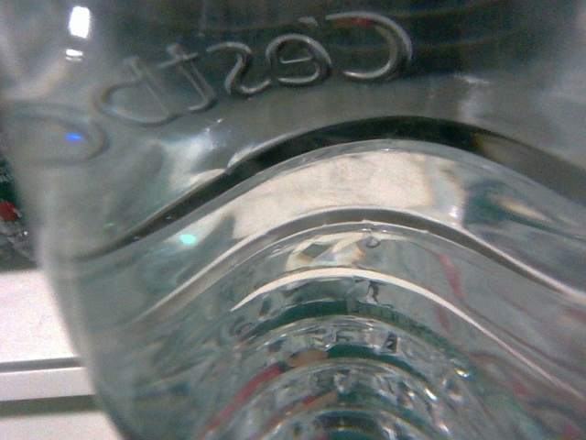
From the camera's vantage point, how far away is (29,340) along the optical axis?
31.2 cm

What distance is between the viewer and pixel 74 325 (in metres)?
0.234

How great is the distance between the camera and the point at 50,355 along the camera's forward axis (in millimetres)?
295

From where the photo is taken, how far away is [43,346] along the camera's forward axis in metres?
0.304

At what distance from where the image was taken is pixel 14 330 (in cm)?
32.3

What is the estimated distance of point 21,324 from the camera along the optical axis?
1.077 ft

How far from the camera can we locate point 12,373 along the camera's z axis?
29.1 cm

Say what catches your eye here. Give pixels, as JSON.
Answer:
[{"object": "water bottle", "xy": [302, 276]}]
